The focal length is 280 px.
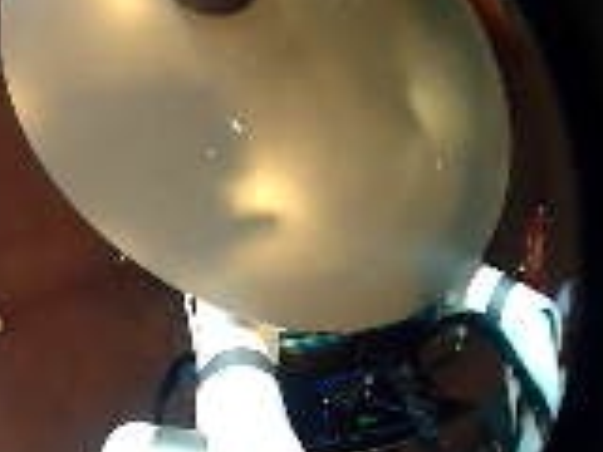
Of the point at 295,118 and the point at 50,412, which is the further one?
the point at 50,412

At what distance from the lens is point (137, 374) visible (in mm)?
1005

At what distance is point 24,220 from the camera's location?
76.1 centimetres

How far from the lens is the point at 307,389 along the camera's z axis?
50.9 cm

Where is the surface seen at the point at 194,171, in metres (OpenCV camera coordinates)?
(-0.117, -0.065, 0.323)

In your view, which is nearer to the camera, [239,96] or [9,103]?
[239,96]

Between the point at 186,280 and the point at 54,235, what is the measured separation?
92.7 cm

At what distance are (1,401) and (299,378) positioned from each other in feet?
5.422

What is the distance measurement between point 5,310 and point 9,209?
52.8 cm

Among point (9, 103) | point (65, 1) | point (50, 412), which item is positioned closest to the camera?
point (65, 1)

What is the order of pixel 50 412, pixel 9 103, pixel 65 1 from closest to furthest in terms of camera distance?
pixel 65 1 < pixel 9 103 < pixel 50 412

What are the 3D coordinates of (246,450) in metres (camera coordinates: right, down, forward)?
(-0.016, 0.166, 0.193)

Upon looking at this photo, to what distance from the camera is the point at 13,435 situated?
2.603 feet

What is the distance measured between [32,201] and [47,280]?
14.44 inches

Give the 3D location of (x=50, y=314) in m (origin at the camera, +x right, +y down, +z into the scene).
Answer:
(-0.988, 0.399, 0.838)

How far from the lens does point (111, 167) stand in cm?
28.7

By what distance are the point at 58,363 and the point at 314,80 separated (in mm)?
1412

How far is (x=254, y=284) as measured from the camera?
0.363m

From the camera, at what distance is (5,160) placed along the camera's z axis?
705 mm

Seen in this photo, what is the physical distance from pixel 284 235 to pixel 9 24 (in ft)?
1.589

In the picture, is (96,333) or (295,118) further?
(96,333)

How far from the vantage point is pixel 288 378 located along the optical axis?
1.628 ft

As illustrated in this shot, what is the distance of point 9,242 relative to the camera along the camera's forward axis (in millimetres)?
738
